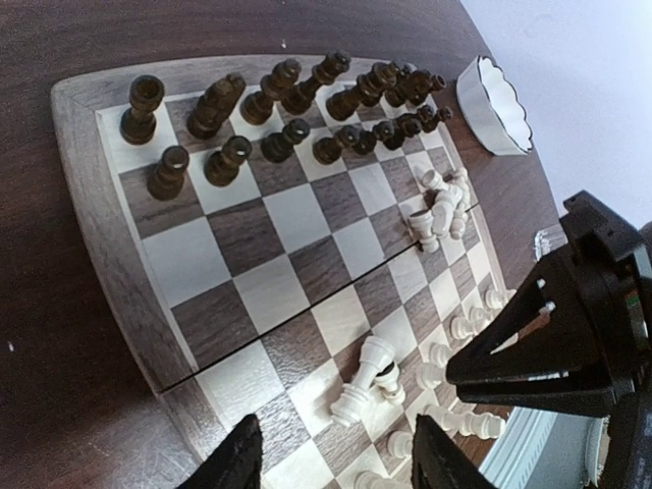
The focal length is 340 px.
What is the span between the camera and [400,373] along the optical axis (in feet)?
0.644

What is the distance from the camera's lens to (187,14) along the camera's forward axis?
0.176 metres

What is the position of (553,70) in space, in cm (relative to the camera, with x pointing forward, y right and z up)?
(50.7, 42.1, 35.4)

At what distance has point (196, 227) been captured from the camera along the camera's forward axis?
0.138 metres

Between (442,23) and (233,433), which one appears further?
(442,23)

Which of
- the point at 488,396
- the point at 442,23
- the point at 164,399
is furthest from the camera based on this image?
the point at 442,23

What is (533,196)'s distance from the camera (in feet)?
1.573

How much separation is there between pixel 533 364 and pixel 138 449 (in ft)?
0.581

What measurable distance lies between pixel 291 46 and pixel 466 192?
0.175 meters

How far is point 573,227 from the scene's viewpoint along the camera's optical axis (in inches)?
4.75

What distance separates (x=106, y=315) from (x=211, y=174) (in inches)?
3.14

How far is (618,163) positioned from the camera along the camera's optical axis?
483 millimetres

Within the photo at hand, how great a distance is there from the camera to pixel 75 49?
0.129 m

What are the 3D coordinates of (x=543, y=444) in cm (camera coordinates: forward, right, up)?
(37.5, 29.5, -27.0)

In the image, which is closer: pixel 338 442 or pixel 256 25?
pixel 338 442

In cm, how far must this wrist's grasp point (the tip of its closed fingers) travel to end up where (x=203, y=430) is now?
6.6

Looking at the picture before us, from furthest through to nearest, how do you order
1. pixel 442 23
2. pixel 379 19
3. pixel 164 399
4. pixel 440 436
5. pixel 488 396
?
pixel 442 23 → pixel 379 19 → pixel 488 396 → pixel 164 399 → pixel 440 436

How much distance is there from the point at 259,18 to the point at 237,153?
0.160 m

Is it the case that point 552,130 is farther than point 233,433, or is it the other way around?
point 552,130

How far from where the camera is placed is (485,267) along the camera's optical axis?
281 millimetres

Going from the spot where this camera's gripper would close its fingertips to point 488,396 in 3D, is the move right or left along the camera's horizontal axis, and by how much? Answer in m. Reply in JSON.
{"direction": "right", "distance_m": 0.072}

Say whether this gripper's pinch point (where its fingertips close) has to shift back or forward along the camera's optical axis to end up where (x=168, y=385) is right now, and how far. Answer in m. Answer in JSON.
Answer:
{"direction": "forward", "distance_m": 0.025}

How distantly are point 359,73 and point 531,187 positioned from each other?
391 mm

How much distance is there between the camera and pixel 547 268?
13.7 cm

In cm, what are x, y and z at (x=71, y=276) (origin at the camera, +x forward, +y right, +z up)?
(12.1, -11.7, -1.0)

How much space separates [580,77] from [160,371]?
745 millimetres

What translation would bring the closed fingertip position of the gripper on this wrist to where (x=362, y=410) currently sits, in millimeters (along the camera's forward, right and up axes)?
(64, 12, -24)
